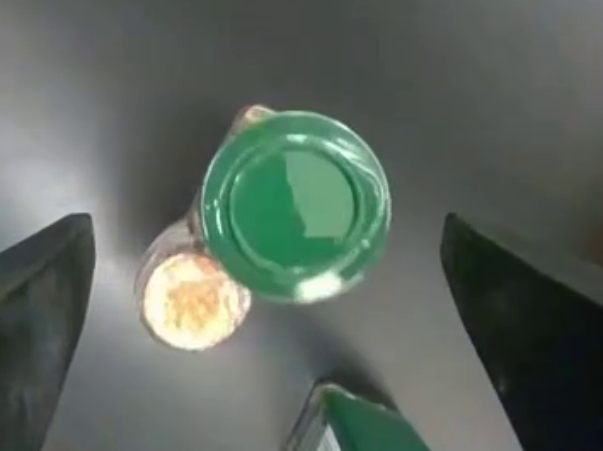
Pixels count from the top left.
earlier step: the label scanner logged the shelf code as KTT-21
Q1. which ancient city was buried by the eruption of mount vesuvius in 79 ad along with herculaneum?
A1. pompeii was buried along with herculaneum.

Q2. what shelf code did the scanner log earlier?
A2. the scanner logged shelf code KTT-21.

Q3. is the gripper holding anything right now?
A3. no, nothing

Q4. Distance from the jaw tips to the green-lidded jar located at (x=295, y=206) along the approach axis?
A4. 0.018 m forward.

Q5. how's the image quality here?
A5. a bit blurry, with shiny glare

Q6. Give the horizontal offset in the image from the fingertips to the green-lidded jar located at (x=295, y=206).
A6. 0.005 m right, roughly.

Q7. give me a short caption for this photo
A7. looking down at containers between gripper fingers

